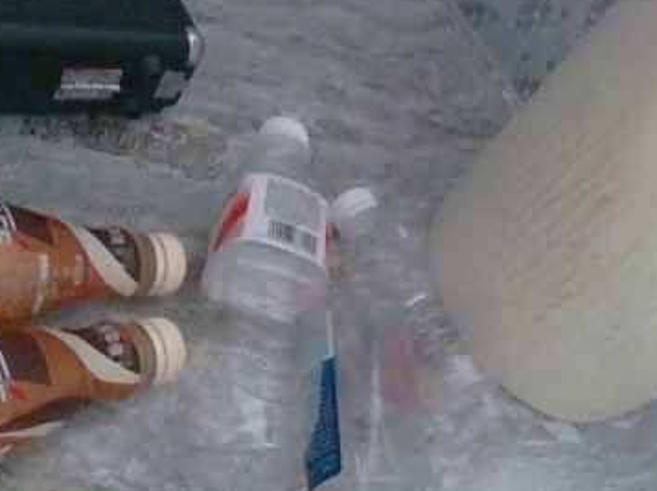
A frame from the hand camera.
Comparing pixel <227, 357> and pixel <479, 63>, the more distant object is pixel <479, 63>.
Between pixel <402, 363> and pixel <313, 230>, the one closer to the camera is pixel <313, 230>.
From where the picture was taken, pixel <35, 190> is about 15.7 inches away.
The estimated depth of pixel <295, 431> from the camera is 15.4 inches.
